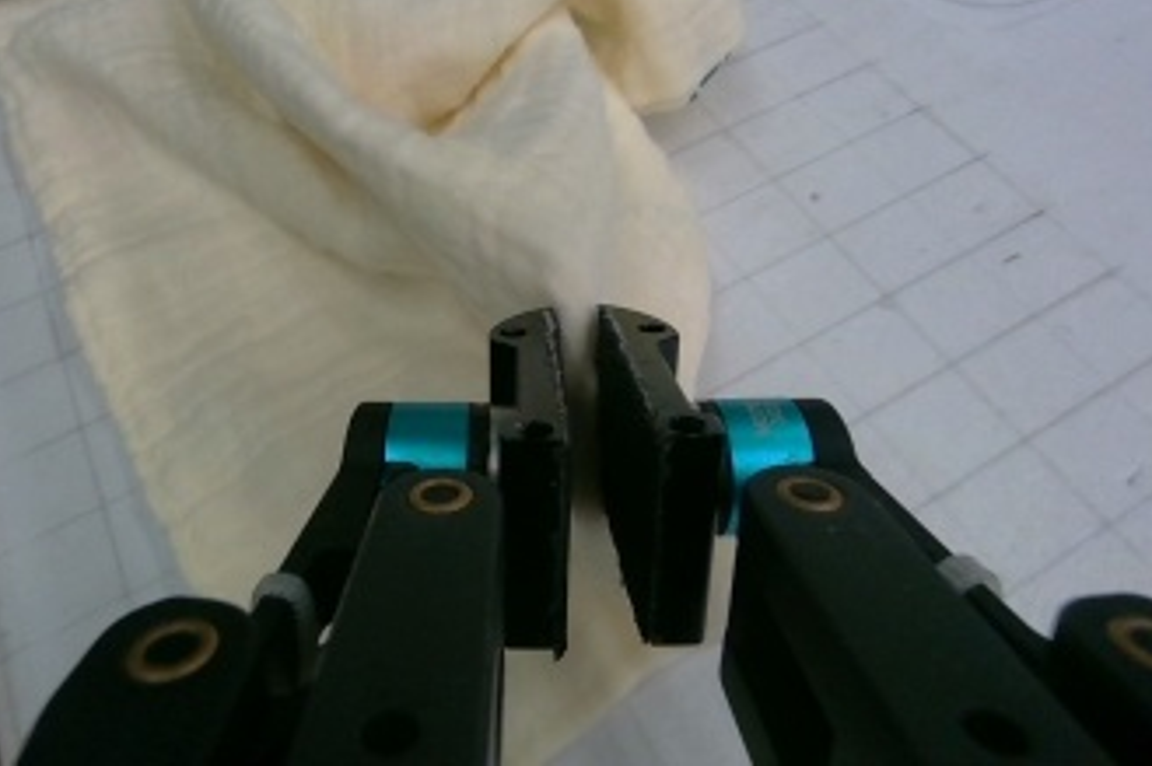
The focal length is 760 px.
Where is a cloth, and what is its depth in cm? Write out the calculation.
Position in the image: (379, 96)
Edges: (68, 287), (738, 39)
Size in the image = √((738 − 68)² + (287 − 39)²) = 714 px
True size ≈ 17.7 cm
Depth = focal length × true size ÷ size in the image = 760 × 17.7 ÷ 714 = 18.8 cm
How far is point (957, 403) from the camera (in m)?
0.154
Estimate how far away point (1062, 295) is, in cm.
16.6
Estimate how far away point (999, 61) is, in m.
0.202
